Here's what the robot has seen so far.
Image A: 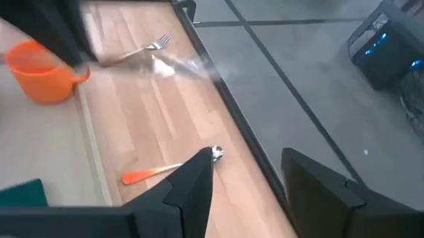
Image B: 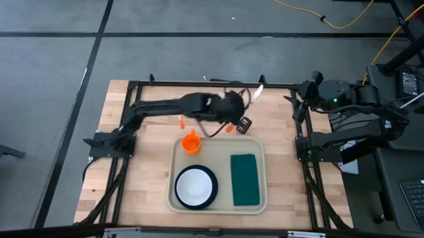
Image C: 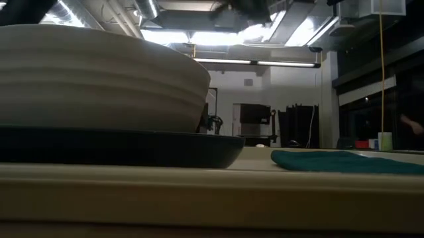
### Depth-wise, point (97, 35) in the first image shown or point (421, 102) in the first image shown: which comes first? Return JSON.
{"answer": "point (97, 35) in the first image shown"}

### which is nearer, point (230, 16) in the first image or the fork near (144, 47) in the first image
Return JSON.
{"answer": "fork near (144, 47) in the first image"}

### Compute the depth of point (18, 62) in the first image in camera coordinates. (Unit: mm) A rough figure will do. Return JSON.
{"answer_mm": 428}

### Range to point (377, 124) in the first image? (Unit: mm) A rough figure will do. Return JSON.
{"answer_mm": 2197}

